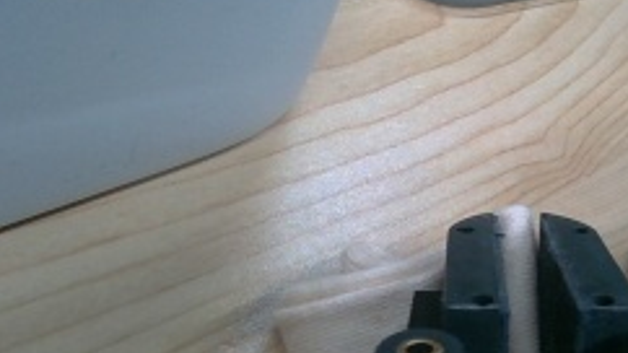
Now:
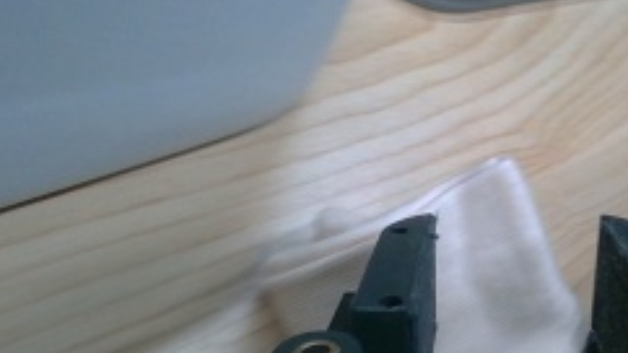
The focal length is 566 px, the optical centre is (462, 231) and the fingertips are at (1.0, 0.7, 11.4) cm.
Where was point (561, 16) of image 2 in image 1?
[586, 9]
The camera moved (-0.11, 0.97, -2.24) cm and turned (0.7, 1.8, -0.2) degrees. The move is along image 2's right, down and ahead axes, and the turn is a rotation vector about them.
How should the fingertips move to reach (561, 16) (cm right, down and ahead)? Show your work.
In image 1: (586, 9)
Lens distortion: small
With the camera's turn undone = (586, 9) rotated by (-0.7, -1.8, 0.2) degrees = (568, 19)
Parallax in x = 568 - 561 = 7 px, too small to triangulate
Estimated depth: about 27.4 cm
Right of the camera = (x - centre x) * depth / focal length = (561 - 462) * 27.4 / 566 = 4.8 cm
Down from the camera = (y - centre y) * depth / focal length = (16 - 231) * 27.4 / 566 = -10.4 cm
From the fingertips = (right, down, depth) - fingertips = (4.8, -10.4, 27.4) - (1.0, 0.7, 11.4) = (3.8, -11.1, 16.0) cm
If I closed now, would that point be between the fingertips? no
